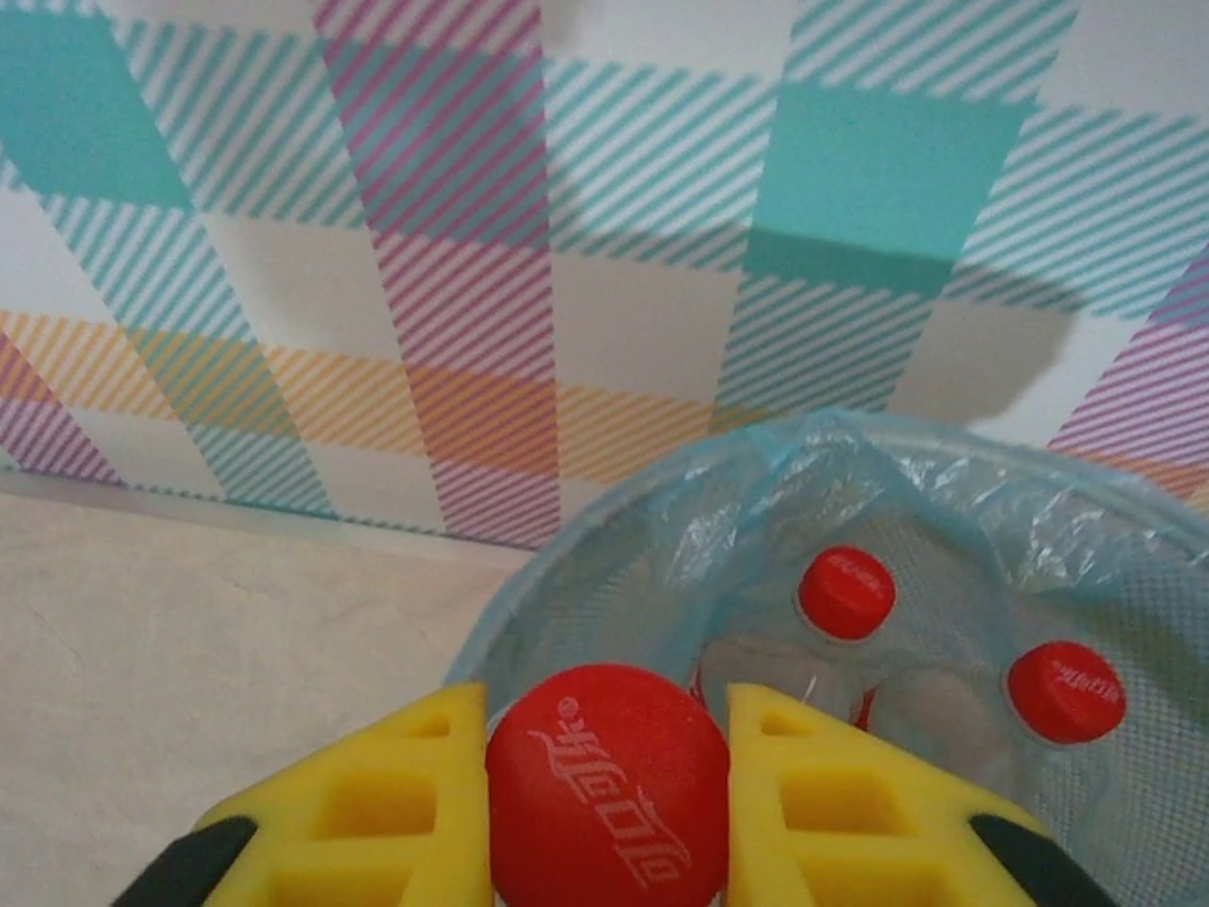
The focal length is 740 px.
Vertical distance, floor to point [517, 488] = 6 centimetres
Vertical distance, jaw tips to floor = 37 centimetres
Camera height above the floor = 47 centimetres
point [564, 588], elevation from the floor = 28 centimetres
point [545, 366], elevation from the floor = 18 centimetres
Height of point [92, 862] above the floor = 0 centimetres
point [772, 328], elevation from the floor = 23 centimetres
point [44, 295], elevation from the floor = 18 centimetres
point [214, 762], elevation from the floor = 0 centimetres
